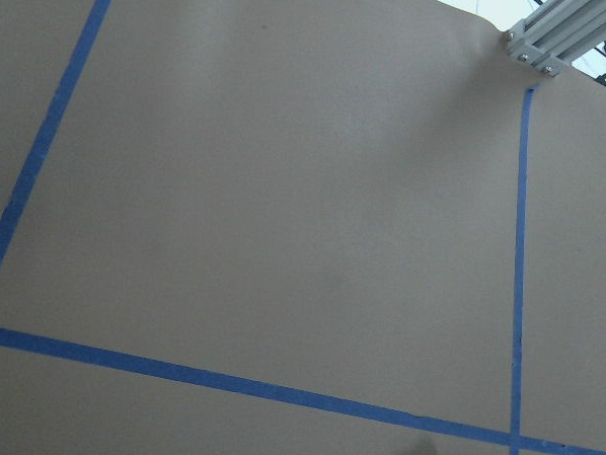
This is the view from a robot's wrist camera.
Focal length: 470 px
Going straight from the surface at (93, 425) to the surface at (324, 23) covers 14.3 in.
Of the two, the surface at (324, 23) and the surface at (69, 39), the one nearest the camera is the surface at (69, 39).
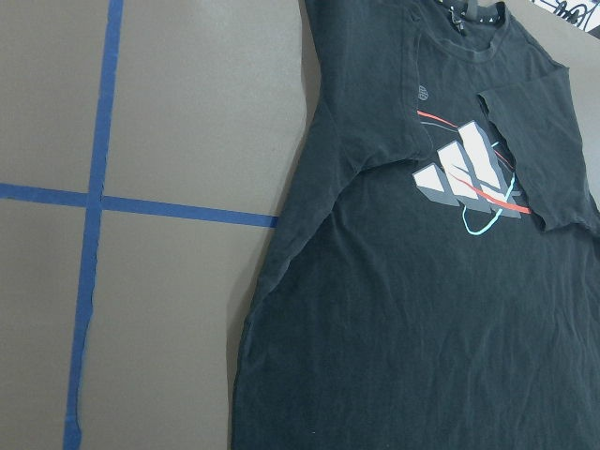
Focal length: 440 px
Going straight from the surface at (397, 310) to the surface at (341, 75) covers 9.0 in.
Of the two, the surface at (352, 199) and the surface at (559, 56), the one nearest the camera is the surface at (352, 199).
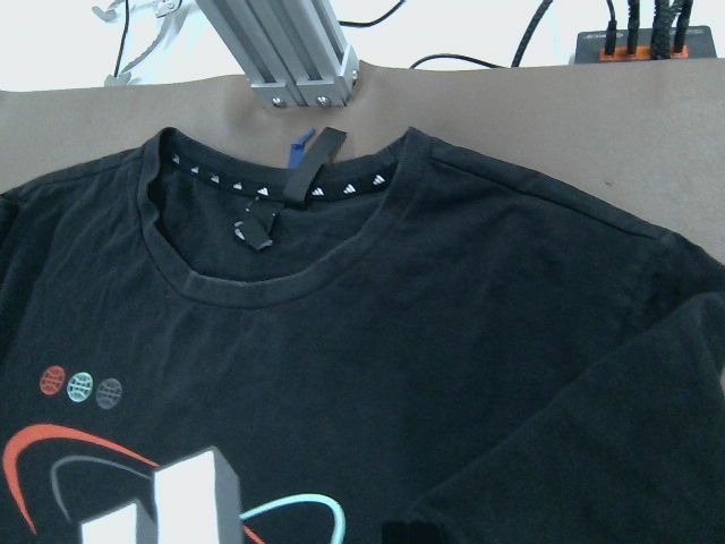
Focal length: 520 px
Going straight from the surface at (465, 194) to the surface at (283, 340) covers 5.1 in.
Of the two, the surface at (411, 74) and the surface at (283, 340), the one nearest the camera is the surface at (283, 340).
